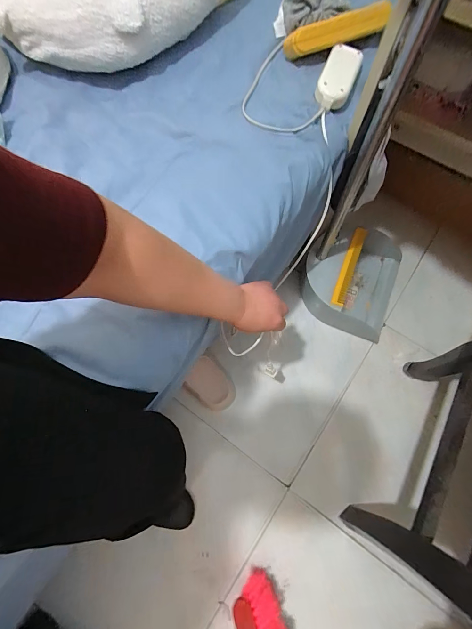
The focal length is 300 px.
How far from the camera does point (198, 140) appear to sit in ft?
1.691

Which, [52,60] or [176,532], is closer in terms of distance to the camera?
[52,60]

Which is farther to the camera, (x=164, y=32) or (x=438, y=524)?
(x=164, y=32)

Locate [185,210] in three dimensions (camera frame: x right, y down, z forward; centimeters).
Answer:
(-7.8, -16.1, 46.3)

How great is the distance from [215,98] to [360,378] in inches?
28.81

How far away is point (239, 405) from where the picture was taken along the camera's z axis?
78.4cm

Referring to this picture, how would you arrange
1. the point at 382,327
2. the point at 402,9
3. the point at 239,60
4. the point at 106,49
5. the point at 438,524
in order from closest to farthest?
the point at 402,9
the point at 438,524
the point at 106,49
the point at 239,60
the point at 382,327

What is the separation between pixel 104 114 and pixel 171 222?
29.0 centimetres

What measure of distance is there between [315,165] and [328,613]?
3.018ft

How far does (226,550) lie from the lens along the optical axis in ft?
2.207

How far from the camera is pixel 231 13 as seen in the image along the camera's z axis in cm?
63.2

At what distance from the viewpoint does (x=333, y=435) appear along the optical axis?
759 millimetres

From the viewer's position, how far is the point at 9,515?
378mm

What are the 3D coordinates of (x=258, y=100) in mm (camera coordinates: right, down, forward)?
(41, -383, 536)

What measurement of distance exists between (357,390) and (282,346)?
0.228m

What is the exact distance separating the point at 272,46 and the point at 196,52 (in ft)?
0.498

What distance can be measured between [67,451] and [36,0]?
72.4 centimetres

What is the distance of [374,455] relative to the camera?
0.735m

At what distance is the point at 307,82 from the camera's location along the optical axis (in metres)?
0.538

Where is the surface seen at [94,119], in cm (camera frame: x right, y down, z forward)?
(-25.9, -35.9, 55.1)

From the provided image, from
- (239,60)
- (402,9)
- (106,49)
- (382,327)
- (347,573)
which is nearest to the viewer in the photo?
(402,9)

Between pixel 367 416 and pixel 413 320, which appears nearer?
pixel 367 416

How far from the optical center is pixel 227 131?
1.703 ft
